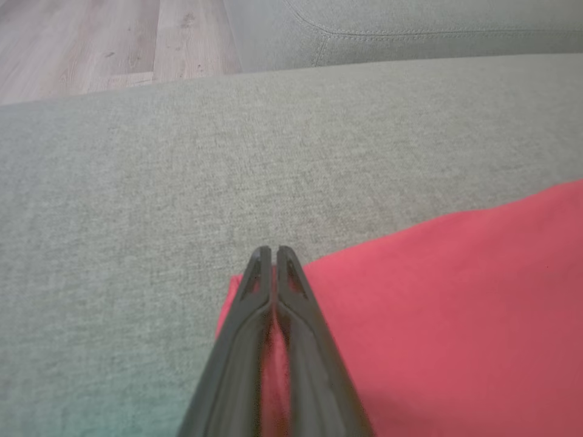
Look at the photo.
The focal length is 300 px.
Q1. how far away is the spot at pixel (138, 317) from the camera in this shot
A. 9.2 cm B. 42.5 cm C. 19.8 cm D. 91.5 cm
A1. A

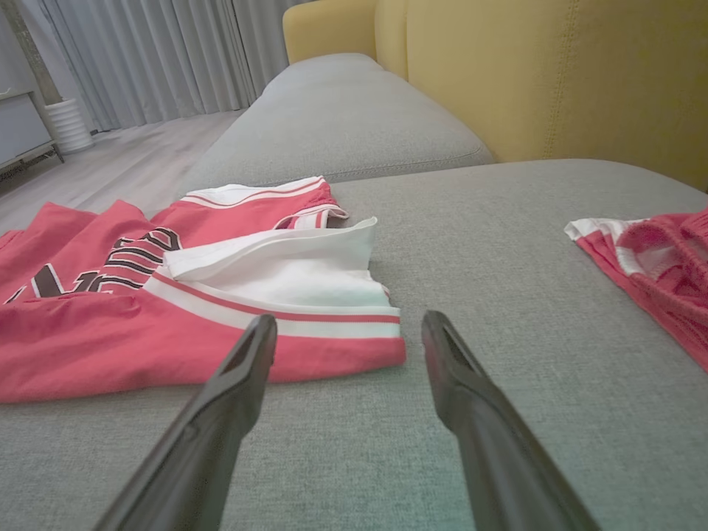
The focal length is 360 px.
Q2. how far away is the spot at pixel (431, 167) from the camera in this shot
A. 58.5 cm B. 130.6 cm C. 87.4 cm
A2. A

